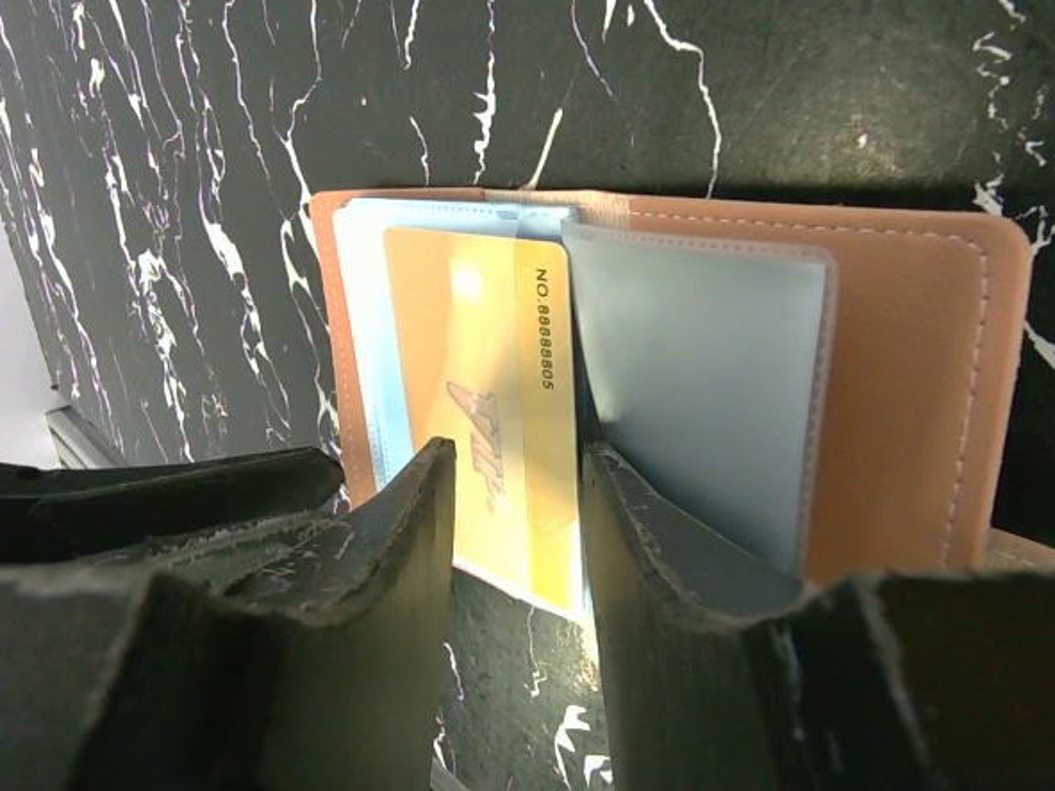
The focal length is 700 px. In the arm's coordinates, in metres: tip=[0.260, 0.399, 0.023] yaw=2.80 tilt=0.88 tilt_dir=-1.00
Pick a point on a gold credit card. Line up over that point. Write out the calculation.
Gold credit card: pixel (481, 304)
Where the gripper would land: (529, 457)
Gap right in the image ~ -0.012 m
Gap up in the image ~ 0.032 m
Image right, in the arm's axes = (cos(yaw), sin(yaw)) = (cos(2.80), sin(2.80)) = (-0.942, 0.335)
Image up, in the arm's axes = (-sin(yaw), cos(yaw)) = (-0.335, -0.942)
Move = gap right * image right + gap up * image up = -0.012 * (-0.942, 0.335) + 0.032 * (-0.335, -0.942) = (0.001, -0.034) m
Goal = tip + move = (0.260, 0.399) + (0.001, -0.034) = (0.261, 0.365) m
Distance to move = sqrt(0.001**2 + (-0.034)**2) = 0.034 m
Lined up to begin with (within 0.02 m)? 0.034 >= 0.02, so no
